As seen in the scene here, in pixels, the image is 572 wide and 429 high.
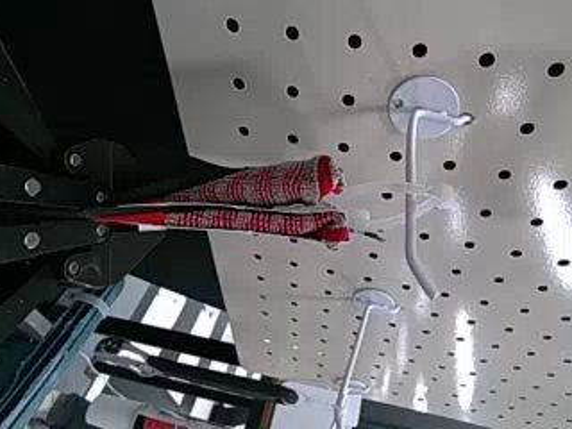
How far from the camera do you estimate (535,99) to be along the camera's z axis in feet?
0.534

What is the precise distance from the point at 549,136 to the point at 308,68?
0.120m

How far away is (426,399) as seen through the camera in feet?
1.351

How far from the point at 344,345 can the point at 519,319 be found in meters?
0.161

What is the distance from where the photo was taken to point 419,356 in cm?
34.9

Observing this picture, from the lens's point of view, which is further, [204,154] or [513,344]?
[513,344]

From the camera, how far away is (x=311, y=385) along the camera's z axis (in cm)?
46.5

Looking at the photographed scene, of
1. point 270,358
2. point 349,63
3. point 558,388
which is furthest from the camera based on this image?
point 270,358

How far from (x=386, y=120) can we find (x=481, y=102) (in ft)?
0.147

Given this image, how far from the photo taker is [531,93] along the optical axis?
6.36 inches

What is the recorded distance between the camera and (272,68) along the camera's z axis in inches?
7.51

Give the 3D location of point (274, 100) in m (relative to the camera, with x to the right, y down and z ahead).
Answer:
(-0.006, -0.059, 0.203)

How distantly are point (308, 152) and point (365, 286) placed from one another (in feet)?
0.421

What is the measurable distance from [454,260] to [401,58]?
142mm

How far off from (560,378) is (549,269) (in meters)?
0.153

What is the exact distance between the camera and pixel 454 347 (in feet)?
1.059

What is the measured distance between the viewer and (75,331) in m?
0.187

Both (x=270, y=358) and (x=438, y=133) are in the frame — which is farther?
(x=270, y=358)

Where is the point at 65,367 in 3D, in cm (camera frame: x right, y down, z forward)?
(-9.7, 6.7, 17.9)

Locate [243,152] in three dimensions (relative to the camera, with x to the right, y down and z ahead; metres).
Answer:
(-0.024, -0.037, 0.234)

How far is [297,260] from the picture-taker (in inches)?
11.61

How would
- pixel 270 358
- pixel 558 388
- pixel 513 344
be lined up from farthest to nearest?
pixel 270 358, pixel 558 388, pixel 513 344

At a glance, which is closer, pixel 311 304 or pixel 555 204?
pixel 555 204
